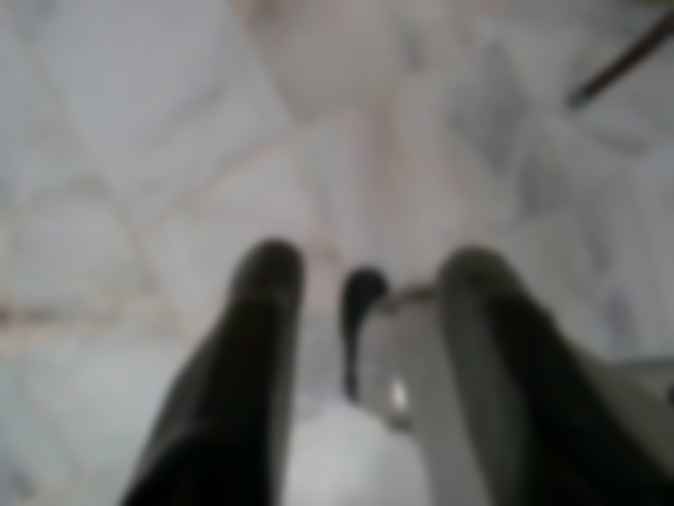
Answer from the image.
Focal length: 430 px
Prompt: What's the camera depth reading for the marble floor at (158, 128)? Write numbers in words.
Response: six hundred thirty-one millimetres

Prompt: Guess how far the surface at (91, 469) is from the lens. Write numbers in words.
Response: six hundred thirty-one millimetres

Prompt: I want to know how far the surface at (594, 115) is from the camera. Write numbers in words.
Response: six hundred fifty millimetres

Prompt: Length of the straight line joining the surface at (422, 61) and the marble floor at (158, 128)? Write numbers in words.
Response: four hundred five millimetres

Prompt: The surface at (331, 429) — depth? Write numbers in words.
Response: six hundred thirty-three millimetres

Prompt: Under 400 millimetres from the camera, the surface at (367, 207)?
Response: no

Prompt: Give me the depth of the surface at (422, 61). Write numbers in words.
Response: six hundred forty-two millimetres

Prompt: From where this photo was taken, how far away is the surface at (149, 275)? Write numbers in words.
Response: six hundred thirty-one millimetres

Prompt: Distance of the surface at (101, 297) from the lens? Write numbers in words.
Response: six hundred thirty millimetres

